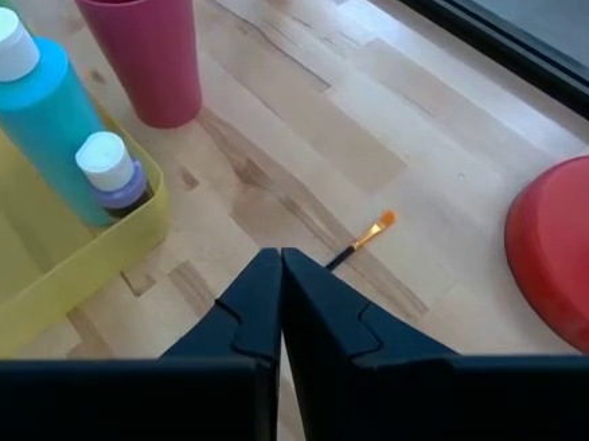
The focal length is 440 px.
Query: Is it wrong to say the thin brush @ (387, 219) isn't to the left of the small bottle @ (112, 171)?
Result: no
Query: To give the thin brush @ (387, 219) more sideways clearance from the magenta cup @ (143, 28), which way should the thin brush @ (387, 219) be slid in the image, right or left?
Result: right
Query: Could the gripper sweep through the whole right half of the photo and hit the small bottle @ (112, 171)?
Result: no
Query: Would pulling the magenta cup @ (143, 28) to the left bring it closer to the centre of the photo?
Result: no
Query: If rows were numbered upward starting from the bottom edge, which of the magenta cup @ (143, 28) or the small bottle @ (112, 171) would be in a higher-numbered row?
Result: the magenta cup
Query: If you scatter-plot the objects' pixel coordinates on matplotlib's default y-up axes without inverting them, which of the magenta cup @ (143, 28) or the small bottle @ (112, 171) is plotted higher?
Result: the small bottle
